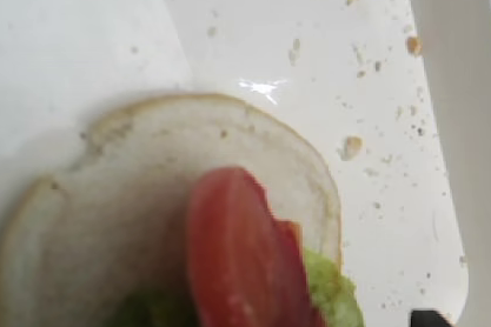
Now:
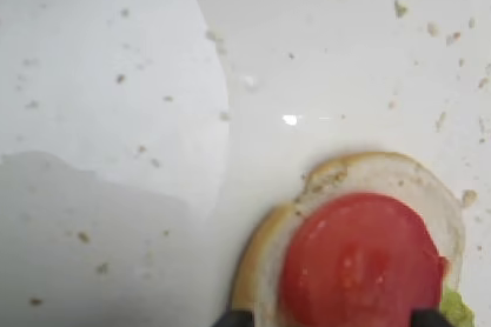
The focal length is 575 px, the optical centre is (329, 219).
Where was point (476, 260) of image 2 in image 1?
[375, 221]
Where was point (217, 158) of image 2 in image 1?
out of view
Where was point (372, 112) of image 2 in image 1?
[183, 42]
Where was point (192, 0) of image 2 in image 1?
out of view
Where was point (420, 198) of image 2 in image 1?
[259, 151]
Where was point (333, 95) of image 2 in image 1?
[111, 21]
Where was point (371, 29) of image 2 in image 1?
out of view
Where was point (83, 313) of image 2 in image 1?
out of view
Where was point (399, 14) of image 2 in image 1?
out of view
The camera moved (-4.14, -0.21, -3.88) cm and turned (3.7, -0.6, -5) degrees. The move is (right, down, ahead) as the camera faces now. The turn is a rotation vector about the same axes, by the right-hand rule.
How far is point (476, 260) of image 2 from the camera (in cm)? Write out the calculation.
Match in image 1: (375, 221)
Lens distortion: small
Without the rotation = (375, 221) rotated by (-3.7, 0.6, 5) degrees = (379, 262)
Disparity in x = 379 - 476 = -97 px
Pixels from centre = 379 - 329 = 50 px
Depth = (focal length * move right - pixels from centre * move ahead) / disparity = (575 * (-4.14) - 50 * (-3.88)) / (-97) = (-2380.5 - (-194)) / (-97) = -2186.5 / (-97) = 22.5 cm
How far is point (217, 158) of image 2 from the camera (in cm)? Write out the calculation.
Match in image 1: out of view, so can't triangulate
Depth: about 14.2 cm
